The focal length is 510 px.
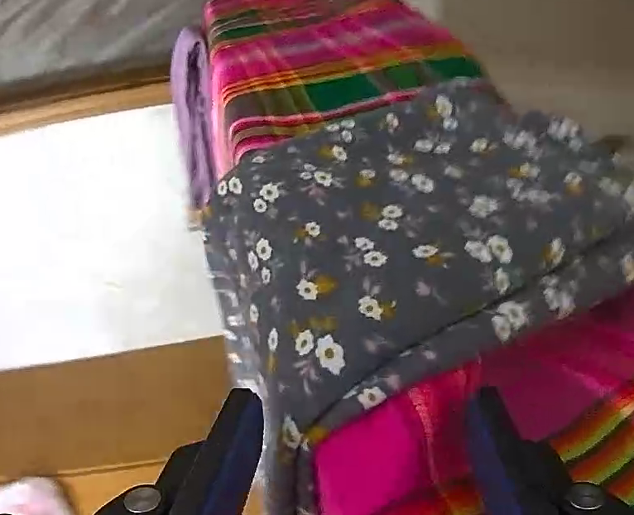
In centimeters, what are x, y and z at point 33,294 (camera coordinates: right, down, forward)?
(-107.4, 13.2, 171.9)

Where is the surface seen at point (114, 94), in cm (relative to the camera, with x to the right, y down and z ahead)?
(-63.1, -49.7, 143.8)

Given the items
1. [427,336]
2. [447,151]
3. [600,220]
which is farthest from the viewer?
[447,151]

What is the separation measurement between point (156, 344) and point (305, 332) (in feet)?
6.504

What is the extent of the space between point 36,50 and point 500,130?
72.49 inches

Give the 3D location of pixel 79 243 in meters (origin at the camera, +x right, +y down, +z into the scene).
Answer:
(-0.840, -0.050, 1.667)

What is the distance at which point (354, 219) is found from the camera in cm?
16.3

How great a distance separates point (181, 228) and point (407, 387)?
1.700m

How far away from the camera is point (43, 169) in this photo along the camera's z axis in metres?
1.500

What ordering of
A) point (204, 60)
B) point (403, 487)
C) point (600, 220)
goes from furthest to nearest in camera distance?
point (204, 60)
point (600, 220)
point (403, 487)

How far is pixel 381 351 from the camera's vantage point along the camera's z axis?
124mm

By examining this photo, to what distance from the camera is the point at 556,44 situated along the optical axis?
0.900m

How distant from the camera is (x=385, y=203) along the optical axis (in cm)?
16.8

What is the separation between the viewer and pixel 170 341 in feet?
6.532

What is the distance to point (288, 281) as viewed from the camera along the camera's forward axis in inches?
5.91

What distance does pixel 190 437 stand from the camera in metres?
1.616

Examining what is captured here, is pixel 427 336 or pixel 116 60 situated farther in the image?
pixel 116 60

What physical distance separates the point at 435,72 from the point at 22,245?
1.729 metres

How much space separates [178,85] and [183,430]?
52.10 inches

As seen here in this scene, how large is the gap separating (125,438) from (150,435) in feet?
0.297

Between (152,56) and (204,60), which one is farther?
(152,56)

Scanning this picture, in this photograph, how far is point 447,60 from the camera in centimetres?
32.0

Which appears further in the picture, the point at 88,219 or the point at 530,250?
the point at 88,219
